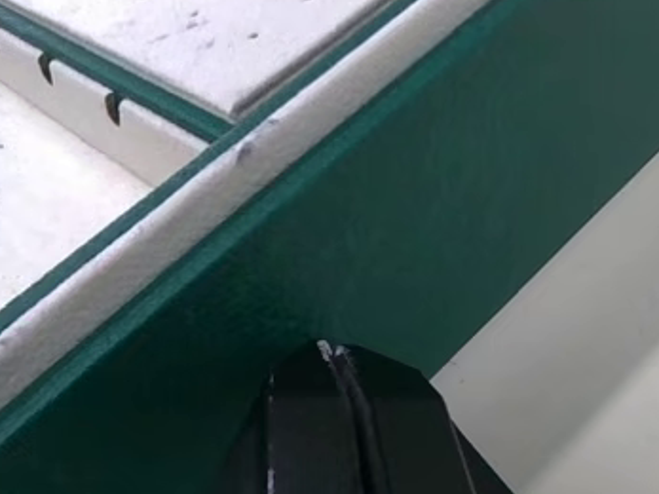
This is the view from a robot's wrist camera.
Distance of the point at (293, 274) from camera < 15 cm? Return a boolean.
True
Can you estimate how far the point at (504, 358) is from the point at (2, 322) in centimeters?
8.6 cm
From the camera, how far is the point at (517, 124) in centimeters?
11.1 cm
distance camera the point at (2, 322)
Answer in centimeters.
7.2 cm
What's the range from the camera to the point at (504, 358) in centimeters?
13.0 cm
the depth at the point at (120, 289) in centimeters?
7.6 cm
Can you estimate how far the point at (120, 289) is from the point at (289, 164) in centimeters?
2.4 cm
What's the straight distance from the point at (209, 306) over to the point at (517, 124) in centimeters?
5.6 cm
